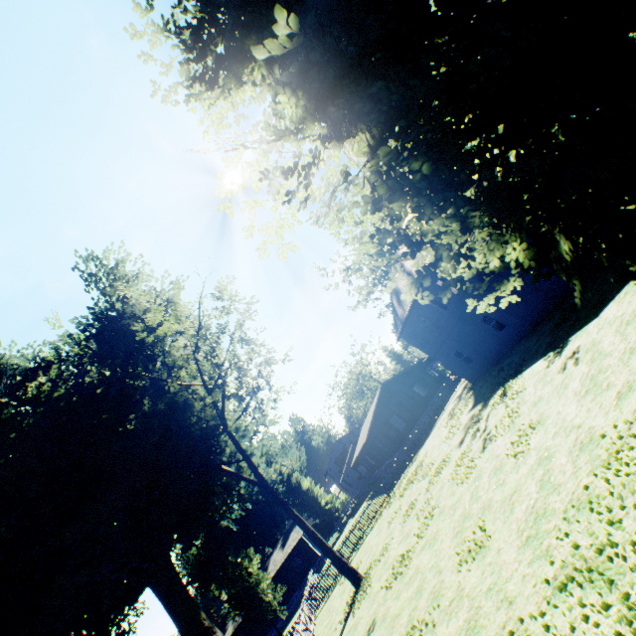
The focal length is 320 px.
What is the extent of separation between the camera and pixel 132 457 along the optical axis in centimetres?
1658

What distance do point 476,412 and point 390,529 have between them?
28.5 ft

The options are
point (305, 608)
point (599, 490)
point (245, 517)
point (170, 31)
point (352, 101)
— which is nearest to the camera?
point (352, 101)

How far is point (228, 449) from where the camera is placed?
83.7 feet

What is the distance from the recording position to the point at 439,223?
2209mm

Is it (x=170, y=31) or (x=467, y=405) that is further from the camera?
(x=467, y=405)

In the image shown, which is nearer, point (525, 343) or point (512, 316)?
point (525, 343)

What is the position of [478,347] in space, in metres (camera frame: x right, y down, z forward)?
(11.39, 2.08, 22.58)

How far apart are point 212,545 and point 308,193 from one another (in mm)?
64366

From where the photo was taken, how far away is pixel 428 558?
10.5 metres

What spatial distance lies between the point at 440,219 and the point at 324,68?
49.0 inches

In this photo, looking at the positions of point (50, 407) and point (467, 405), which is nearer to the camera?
point (50, 407)

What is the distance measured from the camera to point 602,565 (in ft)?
14.7

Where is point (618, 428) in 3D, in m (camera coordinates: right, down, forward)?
(5.70, 2.10, 6.03)

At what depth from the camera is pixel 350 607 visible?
15.5 m

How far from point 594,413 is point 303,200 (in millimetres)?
8223

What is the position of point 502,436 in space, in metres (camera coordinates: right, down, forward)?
(6.67, 4.30, 11.51)

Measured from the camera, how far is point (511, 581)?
6.04m

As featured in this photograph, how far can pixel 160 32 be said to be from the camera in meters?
2.45

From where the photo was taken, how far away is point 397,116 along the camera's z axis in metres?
2.46

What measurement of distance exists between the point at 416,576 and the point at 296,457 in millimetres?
61407

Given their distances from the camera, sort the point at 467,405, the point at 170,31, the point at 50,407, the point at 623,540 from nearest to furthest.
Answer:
the point at 170,31 < the point at 623,540 < the point at 50,407 < the point at 467,405

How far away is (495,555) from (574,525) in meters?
2.41
